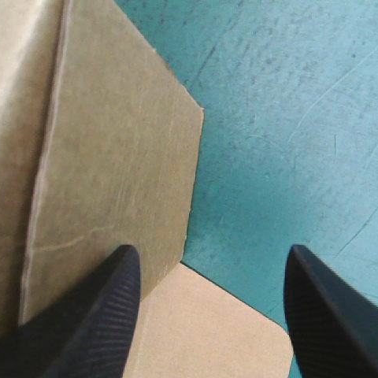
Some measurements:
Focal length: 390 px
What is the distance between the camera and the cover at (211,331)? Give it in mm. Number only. 261
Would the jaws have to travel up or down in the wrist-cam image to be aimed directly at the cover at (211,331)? down
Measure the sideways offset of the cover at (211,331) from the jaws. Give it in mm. right by 2
